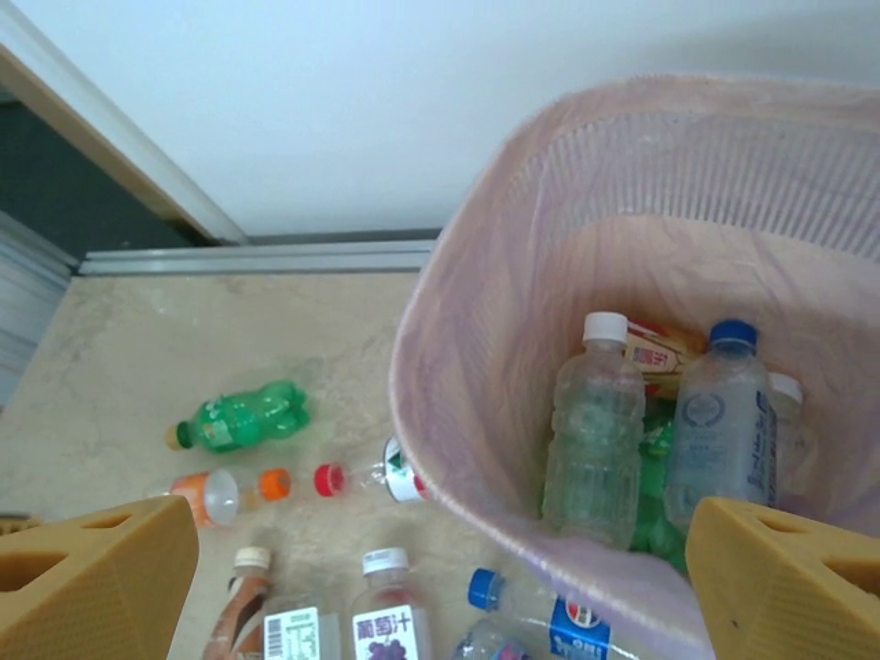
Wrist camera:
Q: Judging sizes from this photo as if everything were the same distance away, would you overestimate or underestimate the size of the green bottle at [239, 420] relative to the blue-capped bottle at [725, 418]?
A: underestimate
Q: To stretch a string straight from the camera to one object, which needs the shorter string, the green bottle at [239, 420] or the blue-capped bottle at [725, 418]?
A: the blue-capped bottle
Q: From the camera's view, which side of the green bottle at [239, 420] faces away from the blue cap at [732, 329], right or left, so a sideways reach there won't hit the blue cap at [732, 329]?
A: left
